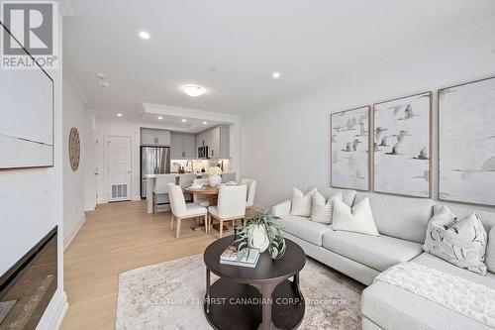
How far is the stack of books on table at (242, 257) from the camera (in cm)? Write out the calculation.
Edge pixels: (219, 255), (258, 259)
Physical span: about 30.9 cm
Apparent span = sqrt((258 - 219)^2 + (259 - 255)^2) = 39 px
Focal length: about 200 px
Depth = focal length * physical span / apparent span = 200 * 30.9 / 39 = 158.5 cm
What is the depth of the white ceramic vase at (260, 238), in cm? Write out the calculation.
Edge pixels: (259, 225), (260, 252)
Physical span: about 23.6 cm
Apparent span = sqrt((260 - 259)^2 + (252 - 225)^2) = 27 px
Depth = focal length * physical span / apparent span = 200 * 23.6 / 27 = 174.8 cm
